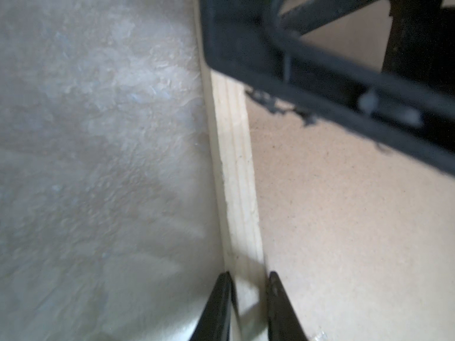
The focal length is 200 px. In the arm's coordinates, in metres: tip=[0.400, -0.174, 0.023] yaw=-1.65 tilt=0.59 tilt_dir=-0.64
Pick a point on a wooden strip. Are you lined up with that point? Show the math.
Wooden strip: at (246, 230)
Going straight down, the gripper lands at: (247, 285)
Offset right in the image ≈ -0.002 m
Offset up in the image ≈ 0.027 m
Image right, in the arm's axes = (cos(yaw), sin(yaw)) = (cos(-1.65), sin(-1.65)) = (-0.079, -0.997)
Image up, in the arm's axes = (-sin(yaw), cos(yaw)) = (0.997, -0.079)
Move = offset right × image right + offset up × image up = -0.002 × (-0.079, -0.997) + 0.027 × (0.997, -0.079) = (0.027, 0.000) m
New position = tip + move = (0.400, -0.174) + (0.027, 0.000) = (0.427, -0.174) m
Distance to move = √(0.027² + 0.000²) = 0.027 m
Lined up (within 0.02 m)? 0.027 ≥ 0.02, so no
